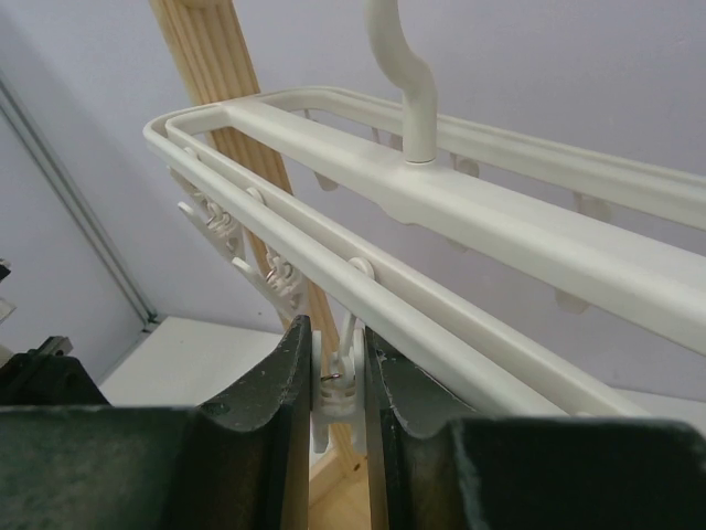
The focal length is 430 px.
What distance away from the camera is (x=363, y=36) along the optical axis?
44.9 centimetres

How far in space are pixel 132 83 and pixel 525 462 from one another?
73.1 cm

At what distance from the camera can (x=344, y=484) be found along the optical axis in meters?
0.556

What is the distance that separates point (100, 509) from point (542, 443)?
3.3cm

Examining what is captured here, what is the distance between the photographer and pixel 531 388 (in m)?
0.091

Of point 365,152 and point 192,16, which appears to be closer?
point 365,152

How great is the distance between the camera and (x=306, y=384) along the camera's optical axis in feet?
0.290

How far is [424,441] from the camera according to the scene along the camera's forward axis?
0.144 ft

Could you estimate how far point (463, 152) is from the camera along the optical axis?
20.1 cm

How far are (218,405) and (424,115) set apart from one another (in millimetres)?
120

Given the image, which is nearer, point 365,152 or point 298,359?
point 298,359

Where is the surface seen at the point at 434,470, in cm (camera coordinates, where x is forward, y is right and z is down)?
(4.2, 0.8, 2.0)

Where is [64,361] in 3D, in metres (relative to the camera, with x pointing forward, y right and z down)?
(0.204, -0.137, 0.044)

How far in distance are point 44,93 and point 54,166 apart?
0.484 feet

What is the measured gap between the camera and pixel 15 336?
794 millimetres

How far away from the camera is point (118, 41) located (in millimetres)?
583

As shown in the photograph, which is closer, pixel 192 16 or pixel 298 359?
pixel 298 359

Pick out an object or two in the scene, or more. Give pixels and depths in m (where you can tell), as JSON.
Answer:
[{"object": "clip", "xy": [337, 389], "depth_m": 0.130}, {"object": "hanger", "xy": [441, 204]}]
